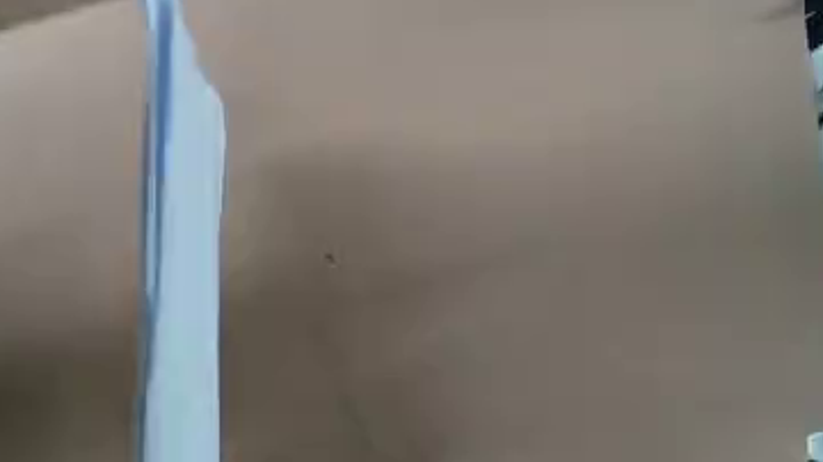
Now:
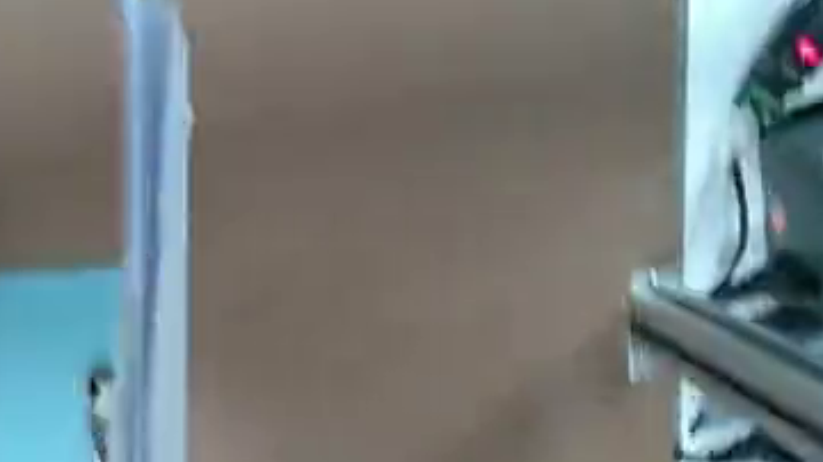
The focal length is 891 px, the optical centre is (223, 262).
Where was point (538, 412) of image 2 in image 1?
out of view
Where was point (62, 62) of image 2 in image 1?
hidden
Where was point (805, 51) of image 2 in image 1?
out of view
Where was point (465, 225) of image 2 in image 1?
[619, 399]
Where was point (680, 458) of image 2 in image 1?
out of view
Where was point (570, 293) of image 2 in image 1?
[740, 456]
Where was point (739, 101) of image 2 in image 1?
out of view
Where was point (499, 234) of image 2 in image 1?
[656, 405]
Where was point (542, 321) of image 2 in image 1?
out of view
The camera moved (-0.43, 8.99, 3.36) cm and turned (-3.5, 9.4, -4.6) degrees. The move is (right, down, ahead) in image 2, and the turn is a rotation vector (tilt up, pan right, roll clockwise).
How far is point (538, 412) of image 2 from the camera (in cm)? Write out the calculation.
Match in image 1: out of view, so can't triangulate
Depth by eye: about 60.2 cm
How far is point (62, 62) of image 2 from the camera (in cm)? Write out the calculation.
Match in image 1: hidden, so can't triangulate
Depth by eye: about 48.4 cm
